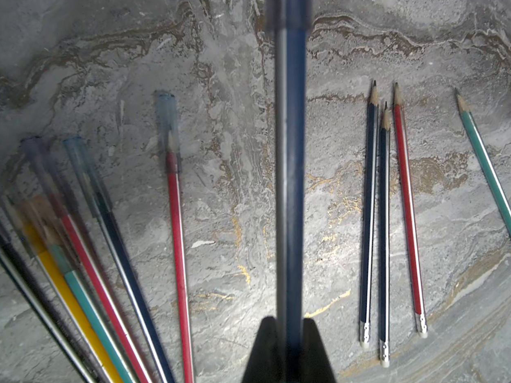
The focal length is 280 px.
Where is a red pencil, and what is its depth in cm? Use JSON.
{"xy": [400, 129], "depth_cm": 20.0}
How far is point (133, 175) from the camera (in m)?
0.177
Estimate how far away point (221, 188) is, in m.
0.187
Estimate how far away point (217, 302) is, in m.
0.191
